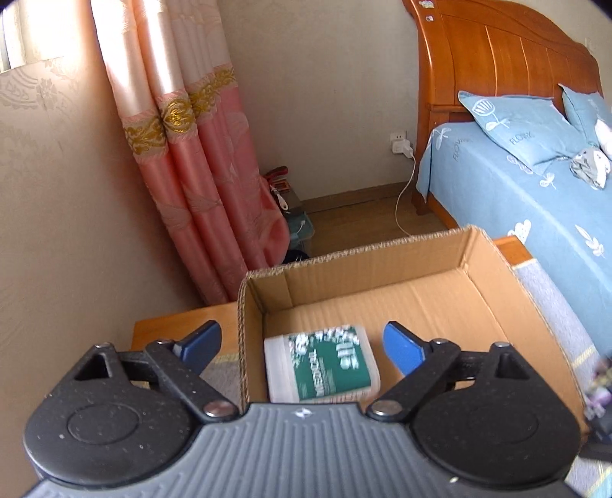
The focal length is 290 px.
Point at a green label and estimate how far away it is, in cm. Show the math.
Position in the image: (323, 368)
Edges: (293, 368), (363, 354)
Apparent size = √((363 − 293)² + (368 − 354)²) = 71 px
Physical size ≈ 5.4 cm
Distance = focal length × physical size ÷ apparent size = 290 × 5.4 ÷ 71 = 22.1 cm
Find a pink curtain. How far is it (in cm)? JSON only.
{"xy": [199, 172], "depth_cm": 42.4}
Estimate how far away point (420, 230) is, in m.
1.168
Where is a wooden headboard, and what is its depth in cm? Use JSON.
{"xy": [497, 65], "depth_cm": 79.2}
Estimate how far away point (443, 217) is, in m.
1.025
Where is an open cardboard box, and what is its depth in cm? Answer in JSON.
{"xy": [383, 251], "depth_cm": 26.8}
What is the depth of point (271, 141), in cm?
107.8
